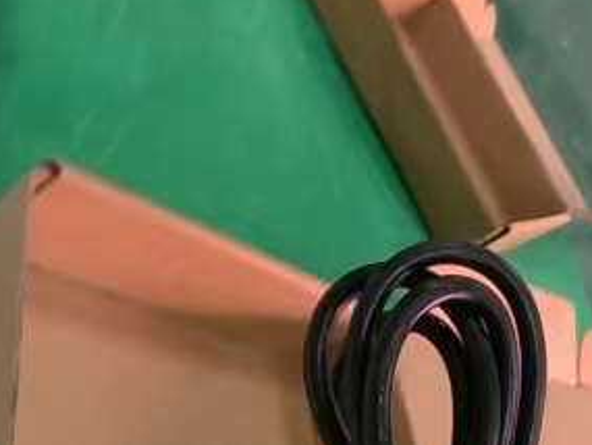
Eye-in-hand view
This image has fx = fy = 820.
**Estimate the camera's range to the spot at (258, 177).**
Around 47.9 cm.

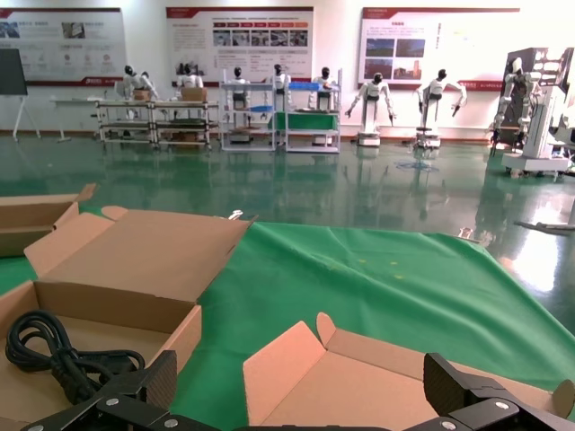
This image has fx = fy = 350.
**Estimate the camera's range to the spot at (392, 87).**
Around 531.3 cm.

